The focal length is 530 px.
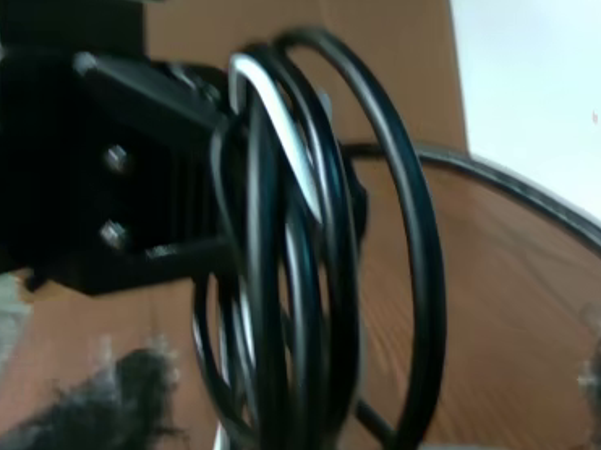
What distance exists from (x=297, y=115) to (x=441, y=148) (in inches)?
35.79

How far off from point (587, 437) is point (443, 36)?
0.696 meters

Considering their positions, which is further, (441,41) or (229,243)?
(441,41)

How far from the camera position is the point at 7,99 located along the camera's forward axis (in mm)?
133

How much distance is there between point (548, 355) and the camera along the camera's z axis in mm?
508

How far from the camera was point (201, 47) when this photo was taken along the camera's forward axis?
830 mm

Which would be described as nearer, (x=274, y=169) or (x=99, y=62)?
(x=274, y=169)

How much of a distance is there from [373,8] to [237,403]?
83.7cm

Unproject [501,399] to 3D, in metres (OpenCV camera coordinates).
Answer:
(0.188, 0.163, 0.478)

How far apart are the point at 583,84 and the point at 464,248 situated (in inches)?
10.56

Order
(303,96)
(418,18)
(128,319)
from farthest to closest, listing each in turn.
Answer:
1. (418,18)
2. (128,319)
3. (303,96)

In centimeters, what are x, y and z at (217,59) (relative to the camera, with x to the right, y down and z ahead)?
(-12.8, -26.3, 84.0)

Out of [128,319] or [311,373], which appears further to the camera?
[128,319]

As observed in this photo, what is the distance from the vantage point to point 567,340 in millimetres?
519

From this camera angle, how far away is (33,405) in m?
0.665

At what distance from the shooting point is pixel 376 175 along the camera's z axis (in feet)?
3.387

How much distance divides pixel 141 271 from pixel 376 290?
0.568 metres

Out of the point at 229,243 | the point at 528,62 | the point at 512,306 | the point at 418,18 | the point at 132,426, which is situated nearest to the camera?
the point at 132,426

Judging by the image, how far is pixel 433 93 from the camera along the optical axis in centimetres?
92.3

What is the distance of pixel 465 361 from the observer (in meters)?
0.533

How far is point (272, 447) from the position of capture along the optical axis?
9.7cm

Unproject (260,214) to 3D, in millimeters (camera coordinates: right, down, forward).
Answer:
(-7, -2, 94)

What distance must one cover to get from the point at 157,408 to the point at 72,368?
693 mm
